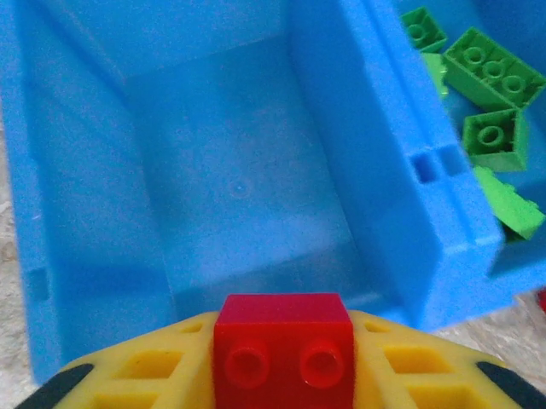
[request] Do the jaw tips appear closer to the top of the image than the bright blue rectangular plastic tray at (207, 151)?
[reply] no
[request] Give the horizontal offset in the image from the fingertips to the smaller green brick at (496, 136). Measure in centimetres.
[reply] right: 14.2 centimetres
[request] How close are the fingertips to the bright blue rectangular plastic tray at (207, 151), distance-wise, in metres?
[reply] 0.172 metres
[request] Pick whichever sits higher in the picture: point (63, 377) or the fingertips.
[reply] the fingertips
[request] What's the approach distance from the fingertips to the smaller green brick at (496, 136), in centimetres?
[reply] 15.0 centimetres
